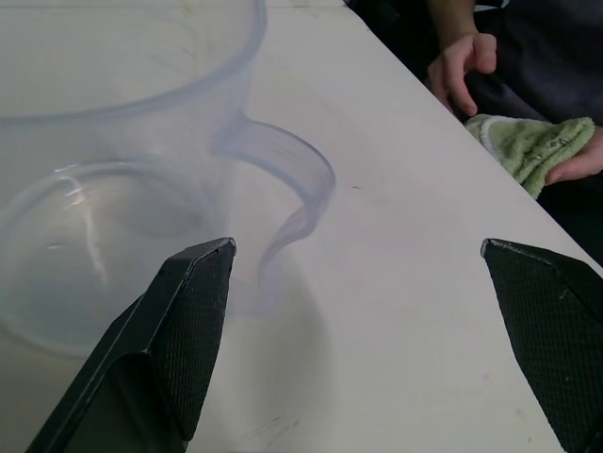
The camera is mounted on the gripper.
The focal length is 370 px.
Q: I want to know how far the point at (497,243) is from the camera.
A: around 9.4 centimeters
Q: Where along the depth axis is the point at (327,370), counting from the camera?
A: around 14.6 centimeters
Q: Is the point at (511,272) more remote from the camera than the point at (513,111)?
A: no
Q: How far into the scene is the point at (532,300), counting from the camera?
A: around 7.8 centimeters
